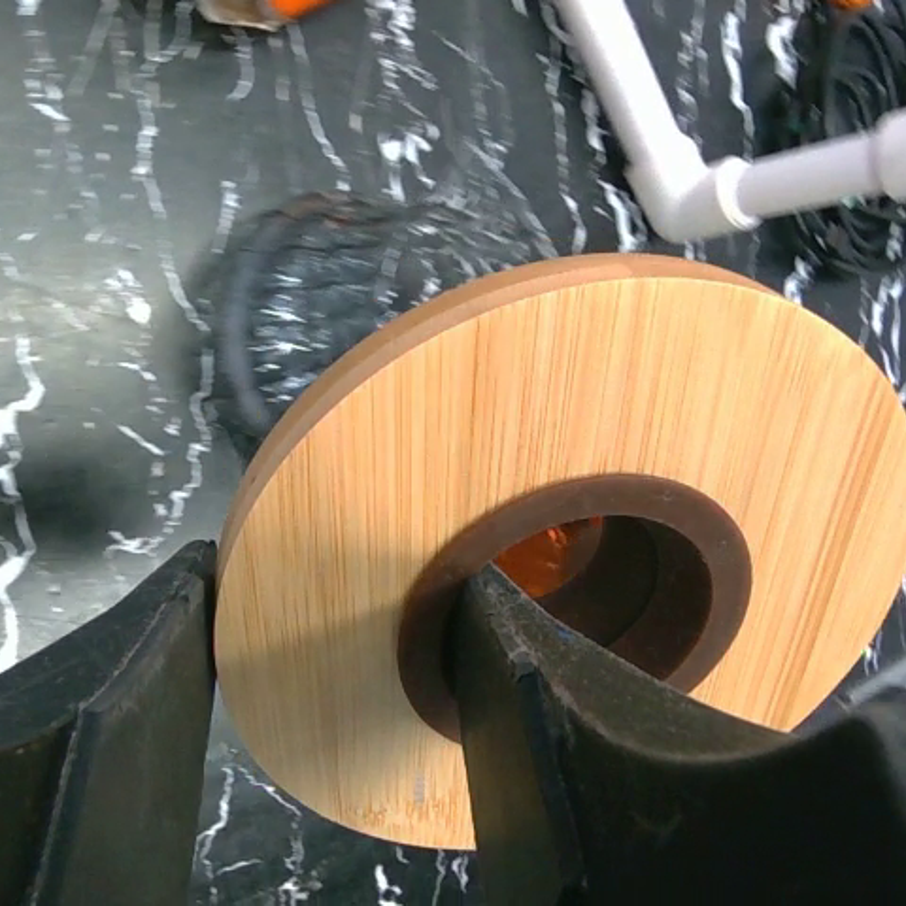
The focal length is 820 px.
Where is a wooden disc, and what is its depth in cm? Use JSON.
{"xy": [599, 378], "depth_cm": 11.2}
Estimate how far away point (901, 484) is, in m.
0.130
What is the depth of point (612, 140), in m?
0.410
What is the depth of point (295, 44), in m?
0.313
